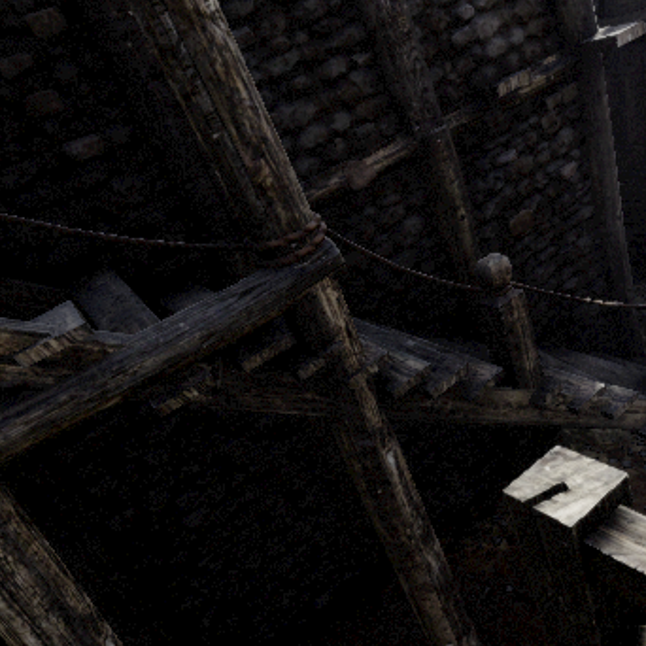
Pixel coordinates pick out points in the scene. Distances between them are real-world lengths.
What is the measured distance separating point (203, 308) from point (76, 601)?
190 cm

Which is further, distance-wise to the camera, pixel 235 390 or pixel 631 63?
pixel 631 63

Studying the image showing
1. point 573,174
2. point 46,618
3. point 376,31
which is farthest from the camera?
point 573,174

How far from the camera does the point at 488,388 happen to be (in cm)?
461

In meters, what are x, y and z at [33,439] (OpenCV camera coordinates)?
(-1.52, 0.63, 3.30)

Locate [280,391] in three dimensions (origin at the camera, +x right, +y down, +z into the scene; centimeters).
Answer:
(-26, 47, 396)

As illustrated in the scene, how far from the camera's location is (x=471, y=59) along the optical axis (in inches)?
264

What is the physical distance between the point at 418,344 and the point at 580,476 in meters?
3.16

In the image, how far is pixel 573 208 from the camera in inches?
308

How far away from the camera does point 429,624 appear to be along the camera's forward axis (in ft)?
16.3

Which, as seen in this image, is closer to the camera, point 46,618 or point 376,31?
point 46,618

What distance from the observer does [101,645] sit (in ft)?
12.0

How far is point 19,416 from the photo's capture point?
3.27 meters

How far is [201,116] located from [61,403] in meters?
1.73

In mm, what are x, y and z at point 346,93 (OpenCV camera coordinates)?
(262, -2203, 6173)

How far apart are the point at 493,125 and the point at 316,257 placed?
4.13 metres

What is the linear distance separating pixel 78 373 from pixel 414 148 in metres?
4.38

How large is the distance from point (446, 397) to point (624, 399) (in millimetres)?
2013

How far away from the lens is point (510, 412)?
16.1 feet

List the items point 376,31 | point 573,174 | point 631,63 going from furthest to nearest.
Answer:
point 631,63, point 573,174, point 376,31

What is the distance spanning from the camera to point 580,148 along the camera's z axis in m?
7.64

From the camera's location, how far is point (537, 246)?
7.64m
